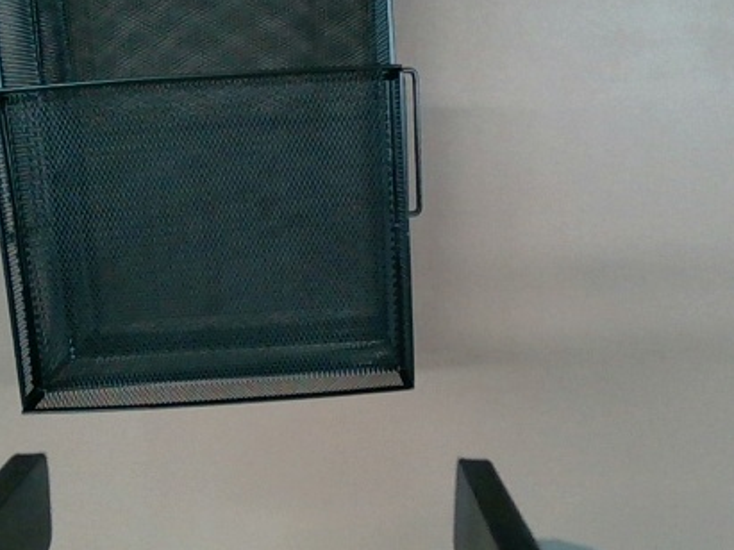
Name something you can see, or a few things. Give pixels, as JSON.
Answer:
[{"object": "black wire mesh basket", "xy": [202, 141]}]

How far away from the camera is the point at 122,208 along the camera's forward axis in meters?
0.535

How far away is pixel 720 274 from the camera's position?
24.14 inches

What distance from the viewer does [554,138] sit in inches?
22.46

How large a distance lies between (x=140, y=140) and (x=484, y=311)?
0.317 m

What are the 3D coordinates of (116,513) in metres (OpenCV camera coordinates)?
(-0.220, 0.210, 0.604)

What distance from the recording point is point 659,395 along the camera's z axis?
63.3cm

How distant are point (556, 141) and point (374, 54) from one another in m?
0.165

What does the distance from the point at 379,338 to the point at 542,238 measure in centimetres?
16.3

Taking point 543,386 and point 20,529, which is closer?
point 20,529

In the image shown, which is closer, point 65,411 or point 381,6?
point 65,411

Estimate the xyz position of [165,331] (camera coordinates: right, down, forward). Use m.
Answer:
(-0.166, 0.046, 0.561)

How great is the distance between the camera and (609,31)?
1.822 feet

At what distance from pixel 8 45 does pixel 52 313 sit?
18.3 cm

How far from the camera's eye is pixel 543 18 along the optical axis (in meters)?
0.547

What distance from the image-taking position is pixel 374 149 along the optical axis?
0.548m

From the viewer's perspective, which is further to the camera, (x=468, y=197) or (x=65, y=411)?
(x=468, y=197)

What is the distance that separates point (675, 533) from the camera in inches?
26.22
